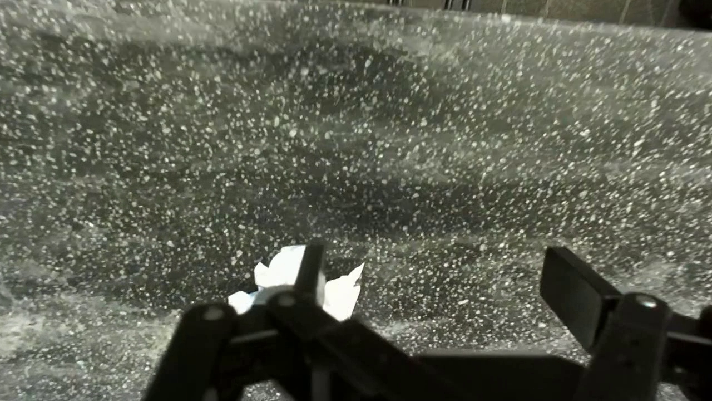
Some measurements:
### Does the camera see the spot at pixel (110, 351) at a greater distance than the spot at pixel (480, 163)?
yes

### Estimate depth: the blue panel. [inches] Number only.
not in the image

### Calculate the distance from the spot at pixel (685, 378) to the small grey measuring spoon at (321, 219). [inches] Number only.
no small grey measuring spoon in this image

### What distance separates the paper at (282, 269) from the spot at pixel (59, 44), in inches? Number only.
6.1

